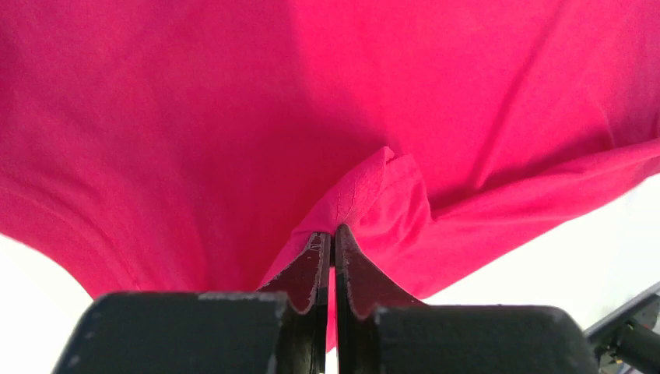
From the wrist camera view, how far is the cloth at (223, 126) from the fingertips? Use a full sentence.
The cloth at (223, 126) is located 10.0cm from the end effector's fingertips.
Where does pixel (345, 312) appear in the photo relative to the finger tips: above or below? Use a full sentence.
Pixel (345, 312) appears below the finger tips in the photo.
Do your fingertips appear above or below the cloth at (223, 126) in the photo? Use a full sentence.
In the photo, the fingertips are below the cloth at (223, 126).
